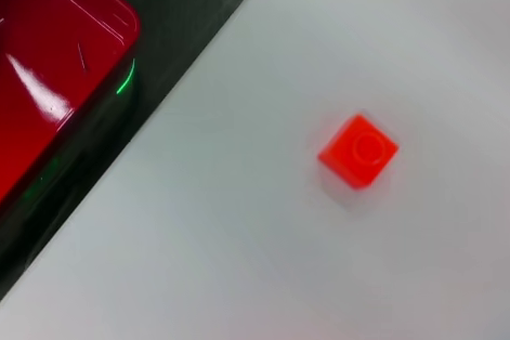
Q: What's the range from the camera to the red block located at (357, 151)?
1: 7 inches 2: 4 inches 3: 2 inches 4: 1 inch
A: 1
